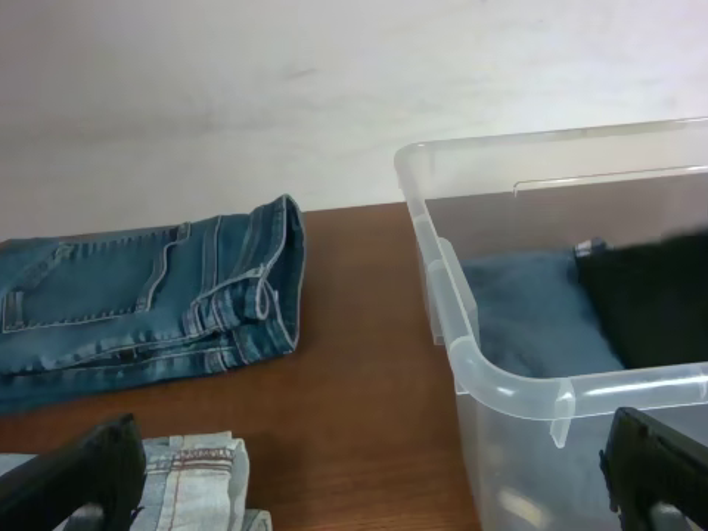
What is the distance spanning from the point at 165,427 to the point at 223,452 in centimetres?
10.2

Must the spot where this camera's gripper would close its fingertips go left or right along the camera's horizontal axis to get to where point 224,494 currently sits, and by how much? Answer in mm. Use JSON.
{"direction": "left", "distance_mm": 69}

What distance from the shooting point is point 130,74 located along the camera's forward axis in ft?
1.863

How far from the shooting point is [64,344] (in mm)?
373

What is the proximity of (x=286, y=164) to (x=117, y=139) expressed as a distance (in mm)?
207

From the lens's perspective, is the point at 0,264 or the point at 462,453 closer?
the point at 462,453

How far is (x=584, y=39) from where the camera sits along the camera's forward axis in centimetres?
56.1

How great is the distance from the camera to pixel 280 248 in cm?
39.8

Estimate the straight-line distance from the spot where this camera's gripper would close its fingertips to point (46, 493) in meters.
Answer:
0.054

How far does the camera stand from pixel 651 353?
0.298 m

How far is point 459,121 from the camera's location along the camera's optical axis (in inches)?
23.89

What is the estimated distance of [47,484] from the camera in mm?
71

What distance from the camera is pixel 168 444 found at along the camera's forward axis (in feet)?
0.895

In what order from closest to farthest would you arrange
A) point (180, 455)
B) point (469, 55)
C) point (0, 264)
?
1. point (180, 455)
2. point (0, 264)
3. point (469, 55)

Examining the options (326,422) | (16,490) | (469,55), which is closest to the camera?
(16,490)

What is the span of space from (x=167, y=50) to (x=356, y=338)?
0.403 m

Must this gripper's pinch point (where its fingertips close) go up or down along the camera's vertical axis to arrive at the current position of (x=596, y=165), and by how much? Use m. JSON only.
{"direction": "up", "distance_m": 0.115}

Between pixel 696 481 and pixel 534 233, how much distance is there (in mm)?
364

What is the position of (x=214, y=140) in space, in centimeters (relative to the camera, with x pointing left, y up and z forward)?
(17.3, 15.6, 60.8)

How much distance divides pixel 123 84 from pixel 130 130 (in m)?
0.053

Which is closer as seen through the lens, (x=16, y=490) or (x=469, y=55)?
(x=16, y=490)

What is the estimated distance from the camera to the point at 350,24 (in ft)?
1.797

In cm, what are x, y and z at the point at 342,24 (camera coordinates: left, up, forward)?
(1.2, 27.6, 54.8)

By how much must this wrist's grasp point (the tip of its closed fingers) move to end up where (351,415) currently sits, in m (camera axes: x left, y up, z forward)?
(0.005, -0.071, 0.240)

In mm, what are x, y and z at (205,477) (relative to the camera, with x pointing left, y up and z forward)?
(76, -109, 250)

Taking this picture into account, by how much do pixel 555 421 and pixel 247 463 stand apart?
17.7cm

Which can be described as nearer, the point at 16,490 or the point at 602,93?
the point at 16,490
